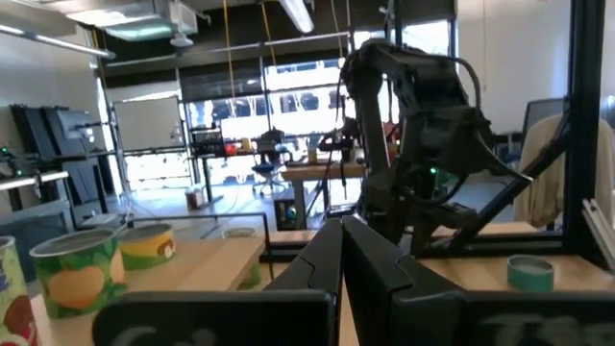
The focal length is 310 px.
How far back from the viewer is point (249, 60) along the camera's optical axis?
4183 millimetres

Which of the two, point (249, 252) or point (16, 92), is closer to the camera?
point (249, 252)

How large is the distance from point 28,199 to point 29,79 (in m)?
1.617

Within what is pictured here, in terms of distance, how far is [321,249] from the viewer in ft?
0.259

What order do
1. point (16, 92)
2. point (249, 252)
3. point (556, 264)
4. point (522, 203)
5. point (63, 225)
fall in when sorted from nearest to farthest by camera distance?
point (249, 252) < point (556, 264) < point (522, 203) < point (63, 225) < point (16, 92)

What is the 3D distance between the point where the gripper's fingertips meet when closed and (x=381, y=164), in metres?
0.516

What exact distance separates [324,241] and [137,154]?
4.804m

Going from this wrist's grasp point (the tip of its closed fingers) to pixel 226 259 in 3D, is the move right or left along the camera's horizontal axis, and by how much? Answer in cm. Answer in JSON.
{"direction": "left", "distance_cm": 10.8}

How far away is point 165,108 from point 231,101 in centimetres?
92.9

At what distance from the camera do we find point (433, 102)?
0.404m

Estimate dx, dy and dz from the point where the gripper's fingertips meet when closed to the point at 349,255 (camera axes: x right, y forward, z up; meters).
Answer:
(0.001, -0.022, -0.003)

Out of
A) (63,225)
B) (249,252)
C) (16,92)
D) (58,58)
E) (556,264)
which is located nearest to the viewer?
(249,252)

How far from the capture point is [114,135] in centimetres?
413.1

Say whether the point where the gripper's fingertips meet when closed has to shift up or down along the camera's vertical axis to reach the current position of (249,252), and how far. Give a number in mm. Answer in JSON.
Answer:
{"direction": "down", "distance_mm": 73}

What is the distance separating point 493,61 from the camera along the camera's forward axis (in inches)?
143.25

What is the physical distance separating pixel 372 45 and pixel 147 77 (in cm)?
463.1

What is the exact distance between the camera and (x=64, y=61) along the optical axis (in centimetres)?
395.8

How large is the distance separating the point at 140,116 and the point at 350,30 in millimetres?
3070

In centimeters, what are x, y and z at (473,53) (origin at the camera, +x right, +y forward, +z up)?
(194.4, 368.5, 146.5)

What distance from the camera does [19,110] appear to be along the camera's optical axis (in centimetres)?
344.7

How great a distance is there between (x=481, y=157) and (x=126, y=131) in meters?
4.886

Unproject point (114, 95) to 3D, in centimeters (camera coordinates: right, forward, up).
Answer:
(-279.0, 439.1, 114.4)

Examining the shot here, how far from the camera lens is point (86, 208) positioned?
11.657 ft

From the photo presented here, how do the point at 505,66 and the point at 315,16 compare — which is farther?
the point at 315,16

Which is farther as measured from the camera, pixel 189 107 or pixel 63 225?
pixel 189 107

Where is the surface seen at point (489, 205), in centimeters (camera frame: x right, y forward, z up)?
(35.1, 60.5, -5.7)

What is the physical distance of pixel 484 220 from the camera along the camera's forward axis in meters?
0.606
